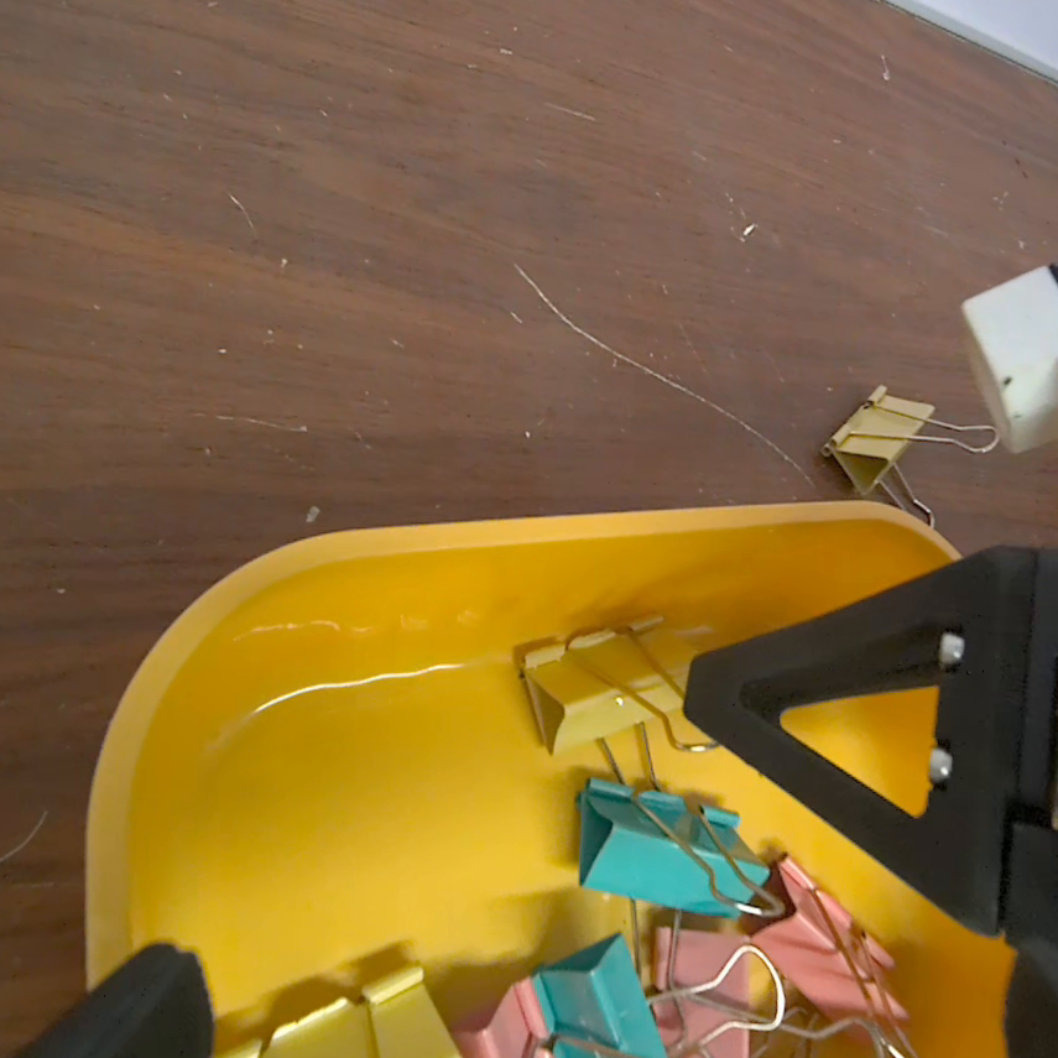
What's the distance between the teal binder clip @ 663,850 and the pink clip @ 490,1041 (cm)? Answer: I get 6.2 centimetres.
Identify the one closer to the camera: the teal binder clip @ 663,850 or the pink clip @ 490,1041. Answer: The pink clip is nearer the lens.
